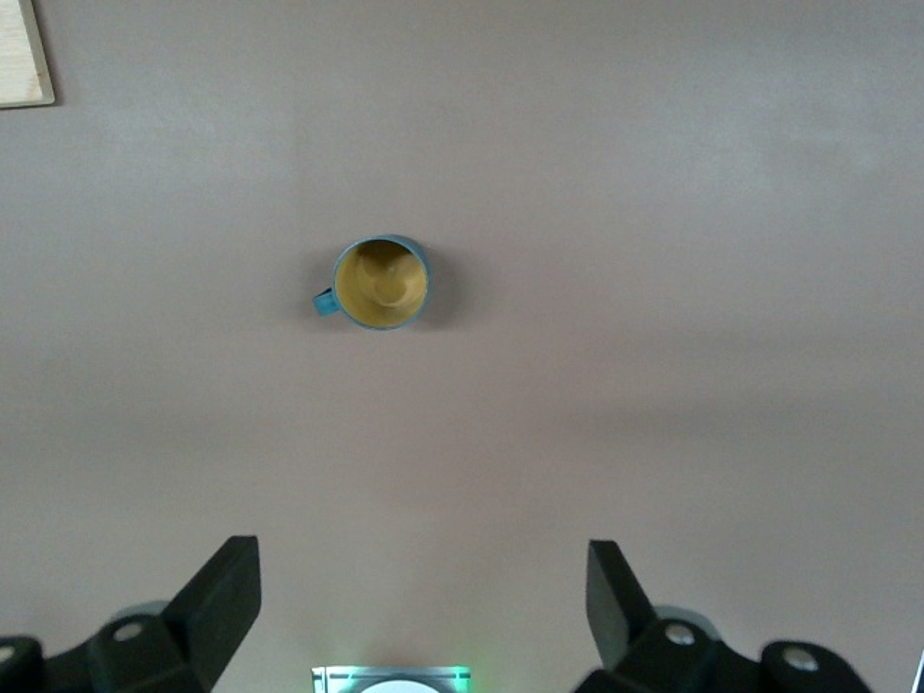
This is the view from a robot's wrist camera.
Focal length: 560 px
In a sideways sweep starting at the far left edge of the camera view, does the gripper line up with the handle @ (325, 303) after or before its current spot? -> before
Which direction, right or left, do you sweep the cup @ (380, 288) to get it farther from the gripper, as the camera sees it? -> left
